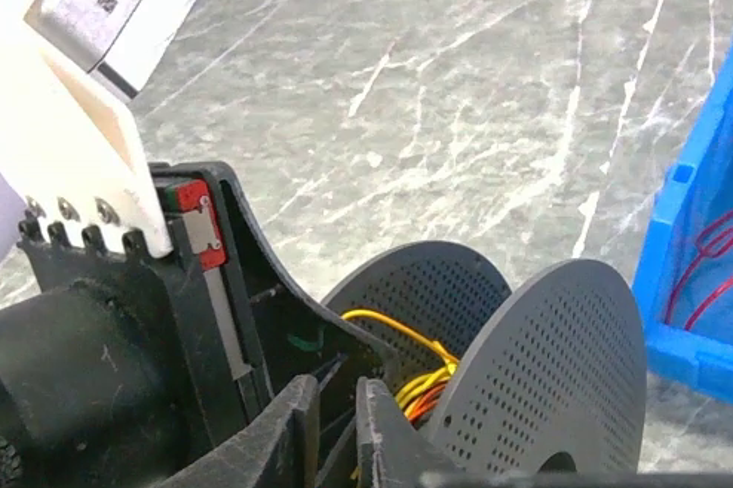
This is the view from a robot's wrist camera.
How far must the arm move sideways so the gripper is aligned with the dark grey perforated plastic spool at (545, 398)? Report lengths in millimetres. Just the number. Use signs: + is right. +66
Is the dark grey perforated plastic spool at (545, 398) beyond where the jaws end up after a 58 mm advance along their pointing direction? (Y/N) N
